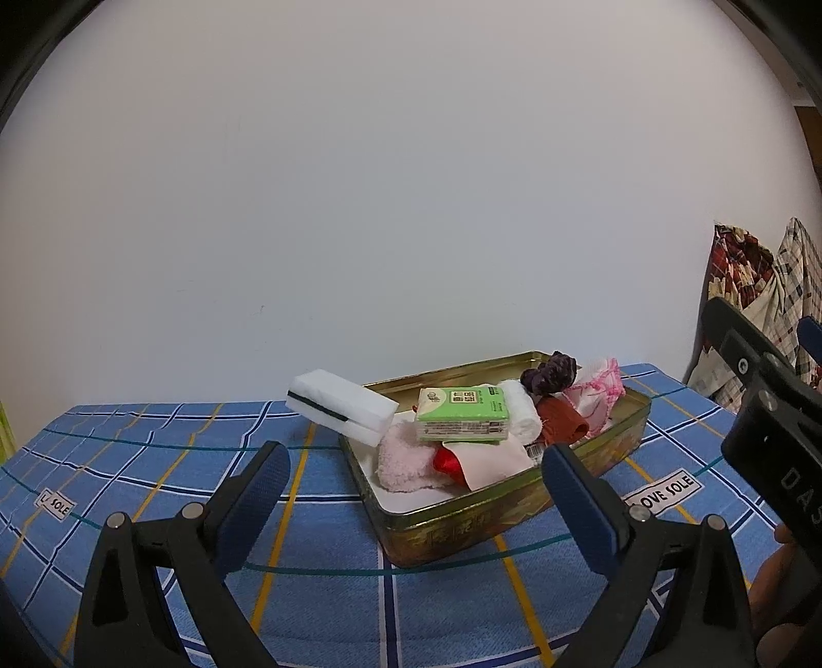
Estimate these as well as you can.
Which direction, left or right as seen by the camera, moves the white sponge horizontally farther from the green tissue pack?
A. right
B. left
B
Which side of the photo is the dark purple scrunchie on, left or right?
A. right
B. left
A
